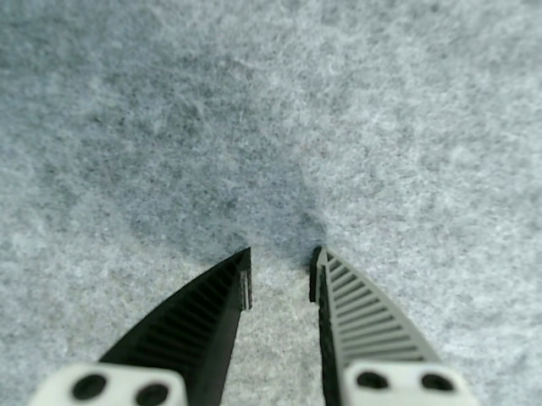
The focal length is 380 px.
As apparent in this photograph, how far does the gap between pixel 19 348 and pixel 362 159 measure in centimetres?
13.6

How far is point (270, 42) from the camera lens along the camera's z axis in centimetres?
9.8

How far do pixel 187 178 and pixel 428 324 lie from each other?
9.4 cm

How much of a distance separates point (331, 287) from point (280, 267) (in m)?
0.02

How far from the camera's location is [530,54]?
0.323 ft

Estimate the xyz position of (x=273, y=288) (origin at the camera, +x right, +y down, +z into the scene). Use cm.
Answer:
(0.1, 2.8, 12.6)

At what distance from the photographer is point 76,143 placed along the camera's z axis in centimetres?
10.9

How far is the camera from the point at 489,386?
5.54 inches

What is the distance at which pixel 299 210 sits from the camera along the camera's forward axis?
0.380 feet

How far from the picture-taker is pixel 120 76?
4.01 inches

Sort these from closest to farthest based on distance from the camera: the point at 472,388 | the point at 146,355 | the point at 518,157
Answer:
the point at 146,355 → the point at 518,157 → the point at 472,388

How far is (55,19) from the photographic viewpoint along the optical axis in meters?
0.10

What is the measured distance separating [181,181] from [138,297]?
4.5cm

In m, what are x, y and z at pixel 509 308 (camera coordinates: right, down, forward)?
(0.080, 0.035, 0.128)

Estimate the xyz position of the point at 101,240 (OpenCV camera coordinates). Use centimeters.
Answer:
(-5.3, 1.2, 12.1)

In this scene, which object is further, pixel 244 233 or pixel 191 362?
pixel 244 233

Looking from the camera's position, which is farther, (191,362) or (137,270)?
(137,270)

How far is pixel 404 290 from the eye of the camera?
126 millimetres

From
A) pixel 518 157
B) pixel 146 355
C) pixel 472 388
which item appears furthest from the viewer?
pixel 472 388

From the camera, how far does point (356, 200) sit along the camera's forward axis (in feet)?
0.38

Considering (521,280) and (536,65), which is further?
(521,280)

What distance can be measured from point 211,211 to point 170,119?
2.9 centimetres
